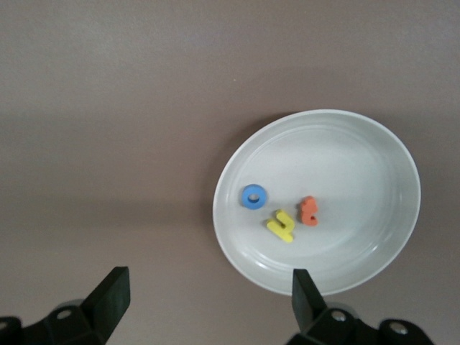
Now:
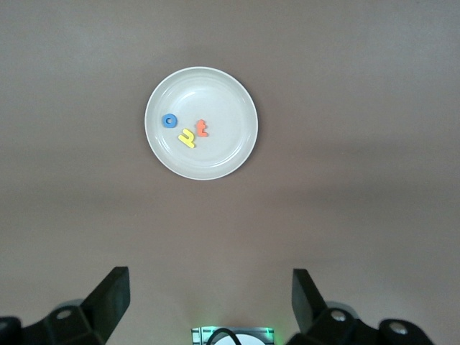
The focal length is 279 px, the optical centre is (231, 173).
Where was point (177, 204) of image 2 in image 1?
[247, 319]
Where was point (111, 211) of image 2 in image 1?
[138, 325]
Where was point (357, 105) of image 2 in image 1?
out of view
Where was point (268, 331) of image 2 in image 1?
out of view
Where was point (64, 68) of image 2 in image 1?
[65, 99]
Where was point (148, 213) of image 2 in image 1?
[199, 329]
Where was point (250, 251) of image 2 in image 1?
out of view
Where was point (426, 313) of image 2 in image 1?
out of view
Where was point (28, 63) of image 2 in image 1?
out of view
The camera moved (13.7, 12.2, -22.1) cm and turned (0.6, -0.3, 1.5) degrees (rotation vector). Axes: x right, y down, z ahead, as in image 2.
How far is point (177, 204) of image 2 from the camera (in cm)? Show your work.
In image 1: (247, 319)
Lens distortion: small
With the camera's turn undone = (247, 319) rotated by (-0.6, 0.3, -1.5) degrees = (252, 322)
Shift in y = 322 - 204 = 118 px
Pixels from centre = 322 - 173 = 149 px
Depth = (focal length * move down - pixels from centre * move ahead) / shift = (279 * 12.2 - 149 * (-22.1)) / 118 = (3403.8 - (-3292.9)) / 118 = 6696.7 / 118 = 56.8 cm
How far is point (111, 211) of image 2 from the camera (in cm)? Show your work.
In image 1: (138, 325)
Lens distortion: small
With the camera's turn undone = (138, 325) rotated by (-0.6, 0.3, -1.5) degrees = (143, 331)
Shift in y = 331 - 211 = 120 px
Pixels from centre = 331 - 173 = 158 px
Depth = (focal length * move down - pixels from centre * move ahead) / shift = (279 * 12.2 - 158 * (-22.1)) / 120 = (3403.8 - (-3491.8)) / 120 = 6895.6 / 120 = 57.5 cm
